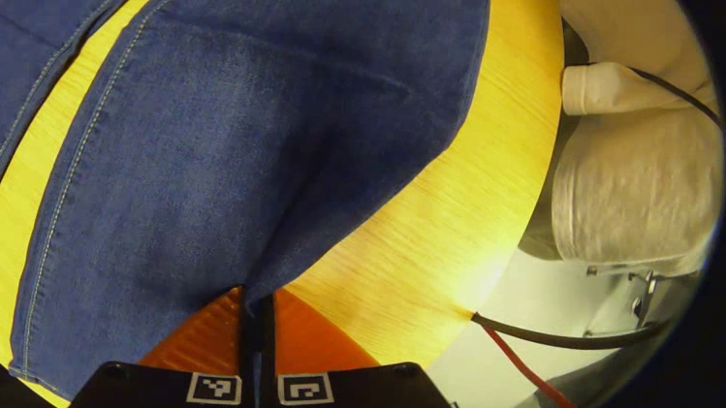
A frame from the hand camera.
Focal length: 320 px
Is it more than 0.2 m from the camera to the point at [81, 235]? Write 1 for yes and 0 for no.
0
Length of the straight line joining the point at [250, 236] and the point at [81, 235]? Tell me briefly.
Around 0.087 m.
From the camera, how far is the point at [197, 71]? Tell me briefly.
0.116 m, roughly.
camera to the point at [422, 300] distance pls
Tell me briefly.
Its depth is about 0.150 m.
The point at [354, 310] — depth? Tell me briefly.
0.142 m or so.
Distance, the point at [116, 172] to the point at [354, 310]? Tell me briefly.
Looks like 0.135 m.
